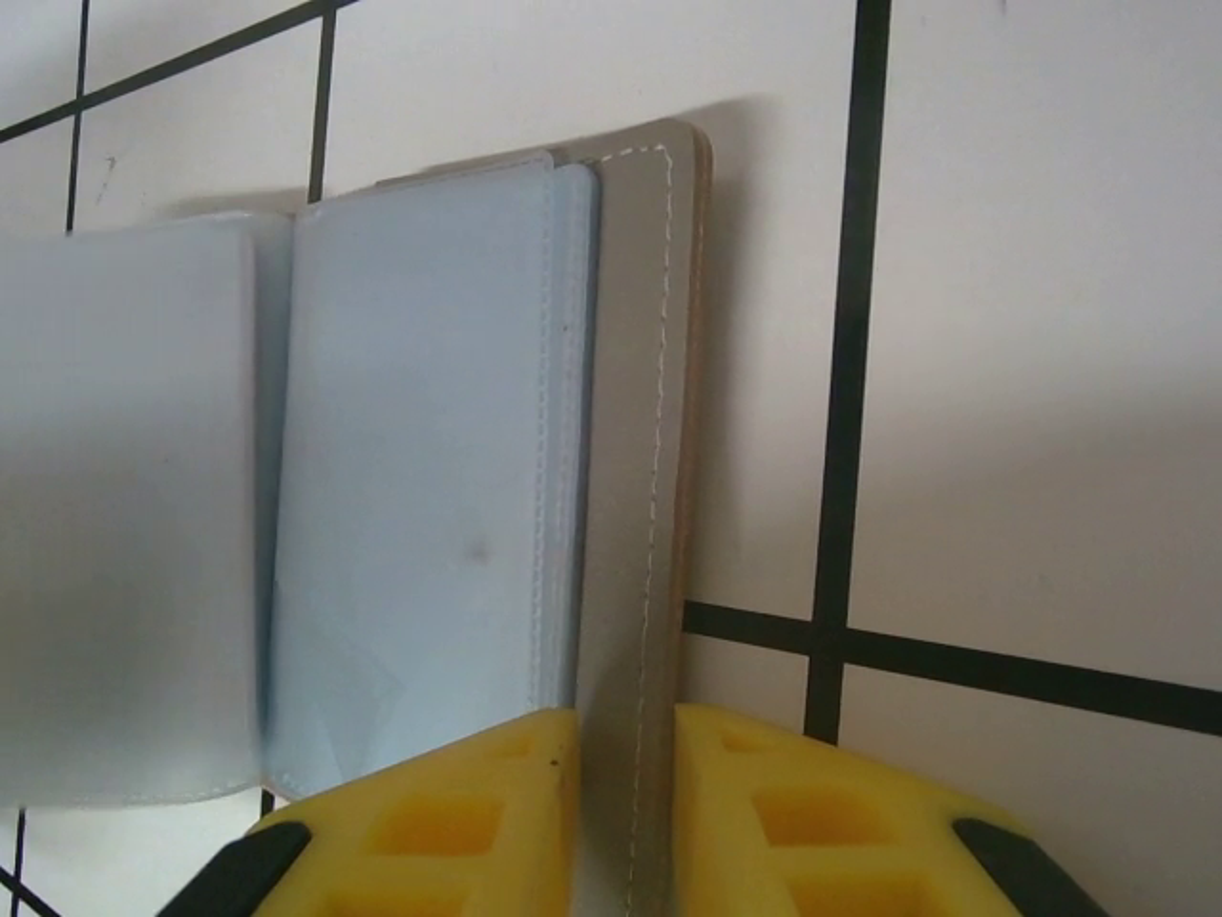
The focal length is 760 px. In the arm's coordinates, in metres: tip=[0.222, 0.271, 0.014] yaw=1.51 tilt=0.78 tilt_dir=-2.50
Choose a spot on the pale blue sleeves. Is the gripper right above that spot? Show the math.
Pale blue sleeves: at (411, 478)
Going straight down, the gripper lands at: (627, 745)
Gap right in the image ≈ -0.031 m
Gap up in the image ≈ 0.035 m
Image right, in the arm's axes = (cos(yaw), sin(yaw)) = (cos(1.51), sin(1.51)) = (0.061, 0.998)
Image up, in the arm's axes = (-sin(yaw), cos(yaw)) = (-0.998, 0.061)
Move = gap right × image right + gap up × image up = -0.031 × (0.061, 0.998) + 0.035 × (-0.998, 0.061) = (-0.037, -0.029) m
Target = tip + move = (0.222, 0.271) + (-0.037, -0.029) = (0.185, 0.242) m
Distance to move = √((-0.037)² + (-0.029)²) = 0.047 m
Lined up (within 0.02 m)? 0.047 ≥ 0.02, so no
